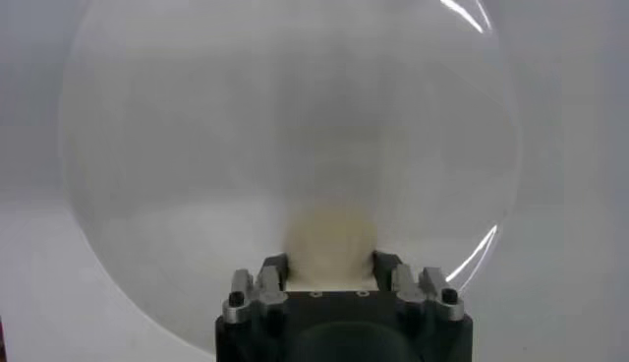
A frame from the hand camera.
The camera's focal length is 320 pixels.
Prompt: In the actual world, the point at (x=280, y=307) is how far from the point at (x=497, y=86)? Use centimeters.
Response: Around 22.2cm.

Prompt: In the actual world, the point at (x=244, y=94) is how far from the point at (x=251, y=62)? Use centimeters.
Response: Around 2.3cm.

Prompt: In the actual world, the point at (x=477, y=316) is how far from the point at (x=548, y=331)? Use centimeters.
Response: Around 7.7cm.

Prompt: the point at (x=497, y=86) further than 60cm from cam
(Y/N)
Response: N.

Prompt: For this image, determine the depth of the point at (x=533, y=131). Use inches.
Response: Around 10.5in.

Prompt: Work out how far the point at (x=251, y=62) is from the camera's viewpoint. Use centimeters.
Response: Around 22.4cm.

